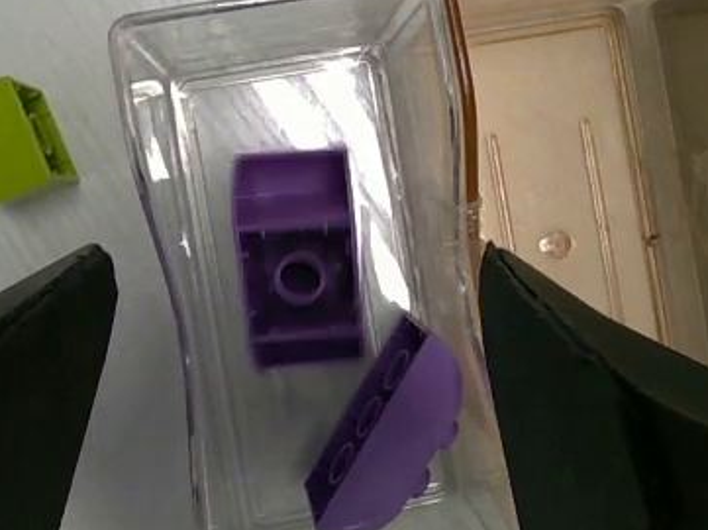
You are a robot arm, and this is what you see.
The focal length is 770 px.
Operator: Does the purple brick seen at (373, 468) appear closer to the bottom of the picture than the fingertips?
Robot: Yes.
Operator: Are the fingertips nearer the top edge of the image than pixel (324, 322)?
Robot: Yes.
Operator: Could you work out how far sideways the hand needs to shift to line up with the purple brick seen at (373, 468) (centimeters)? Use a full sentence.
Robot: The side-to-side move that centers the gripper on the purple brick seen at (373, 468) is 1.9 centimeters right.
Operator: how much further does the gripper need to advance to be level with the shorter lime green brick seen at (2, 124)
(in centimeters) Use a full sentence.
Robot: The remaining forward travel before the fingers are even with the shorter lime green brick seen at (2, 124) is 6.3 centimeters.
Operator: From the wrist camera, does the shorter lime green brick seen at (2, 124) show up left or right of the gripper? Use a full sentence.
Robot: Aligning the TCP with the shorter lime green brick seen at (2, 124) requires a shift to the left.
